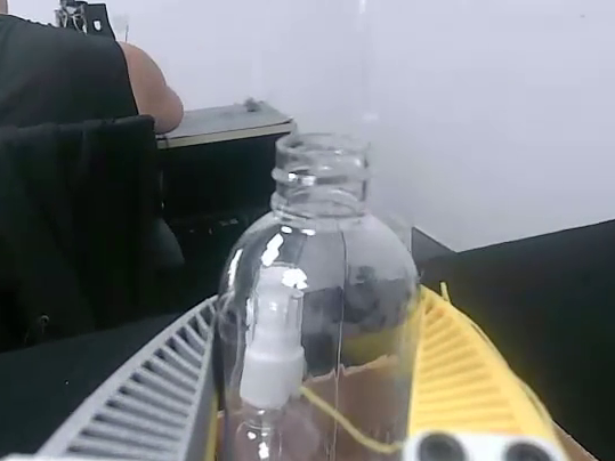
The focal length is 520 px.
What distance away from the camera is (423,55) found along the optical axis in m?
1.321

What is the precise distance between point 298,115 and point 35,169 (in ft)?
3.924

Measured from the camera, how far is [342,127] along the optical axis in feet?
5.855

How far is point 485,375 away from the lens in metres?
0.097

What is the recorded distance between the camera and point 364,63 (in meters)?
1.653

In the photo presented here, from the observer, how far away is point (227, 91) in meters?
1.695

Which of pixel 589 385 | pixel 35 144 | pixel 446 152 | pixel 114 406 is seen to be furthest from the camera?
pixel 446 152

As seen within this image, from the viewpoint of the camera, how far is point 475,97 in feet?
3.817

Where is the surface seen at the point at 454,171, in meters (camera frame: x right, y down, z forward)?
(0.377, -0.151, 1.320)

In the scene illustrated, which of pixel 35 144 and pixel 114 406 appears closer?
pixel 114 406

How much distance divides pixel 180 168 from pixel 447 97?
864 mm

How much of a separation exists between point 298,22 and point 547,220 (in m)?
1.003

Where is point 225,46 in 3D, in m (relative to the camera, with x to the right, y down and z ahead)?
(-0.262, -0.588, 1.633)

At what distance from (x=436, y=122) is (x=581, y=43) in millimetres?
498

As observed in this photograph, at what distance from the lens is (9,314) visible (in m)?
0.670

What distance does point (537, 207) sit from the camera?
106.2cm

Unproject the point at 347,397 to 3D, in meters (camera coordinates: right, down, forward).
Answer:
(0.008, 0.033, 0.105)

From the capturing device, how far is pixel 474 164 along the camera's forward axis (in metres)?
1.233

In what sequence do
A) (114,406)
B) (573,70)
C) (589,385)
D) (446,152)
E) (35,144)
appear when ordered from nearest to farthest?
1. (114,406)
2. (589,385)
3. (35,144)
4. (573,70)
5. (446,152)

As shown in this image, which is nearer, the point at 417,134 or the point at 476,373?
the point at 476,373

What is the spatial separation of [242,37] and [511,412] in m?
1.686

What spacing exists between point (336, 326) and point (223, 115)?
165.4 cm
